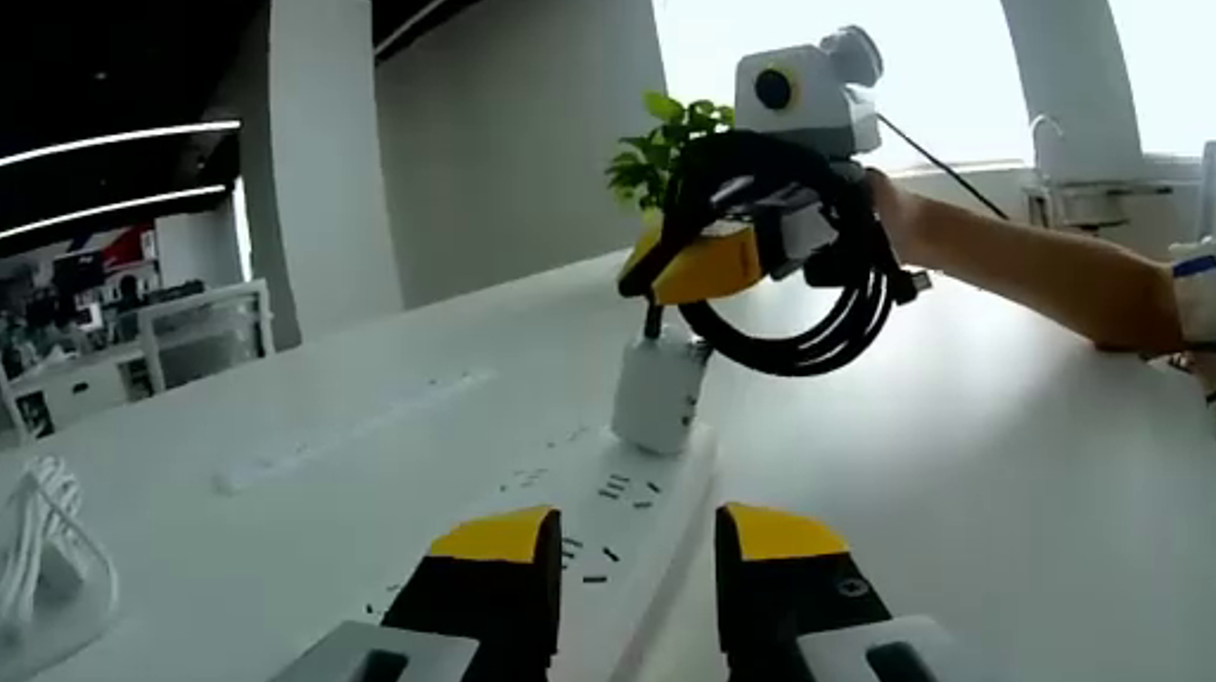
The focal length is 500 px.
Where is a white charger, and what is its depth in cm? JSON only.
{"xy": [657, 387], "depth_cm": 20.8}
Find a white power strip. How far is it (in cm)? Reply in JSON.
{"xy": [615, 550], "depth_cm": 16.0}
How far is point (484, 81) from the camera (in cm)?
291.4
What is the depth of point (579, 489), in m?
0.195
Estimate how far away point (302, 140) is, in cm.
225.6
